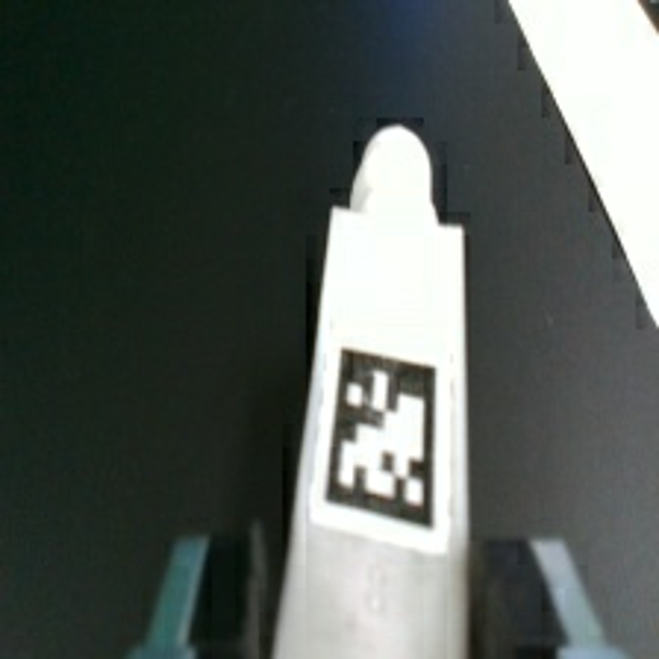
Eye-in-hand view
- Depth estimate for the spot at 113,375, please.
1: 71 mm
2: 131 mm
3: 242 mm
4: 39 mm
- 2
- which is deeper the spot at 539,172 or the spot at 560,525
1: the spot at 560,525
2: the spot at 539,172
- 2
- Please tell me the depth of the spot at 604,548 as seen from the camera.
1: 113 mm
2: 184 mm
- 1
